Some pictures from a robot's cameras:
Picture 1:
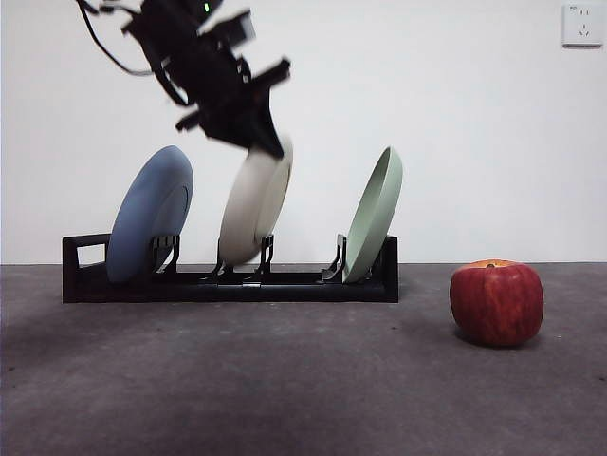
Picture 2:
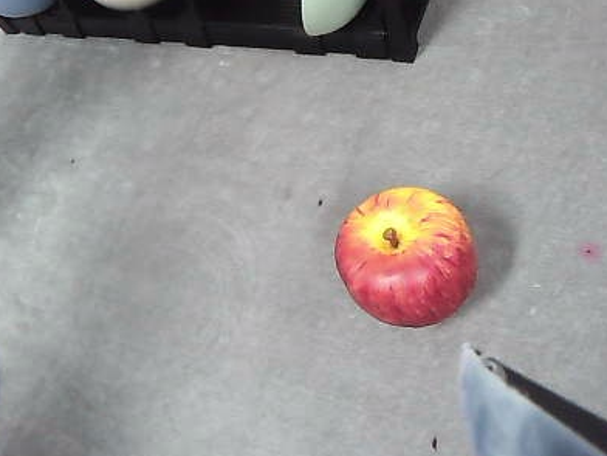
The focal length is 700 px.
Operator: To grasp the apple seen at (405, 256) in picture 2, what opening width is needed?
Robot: 7.0cm
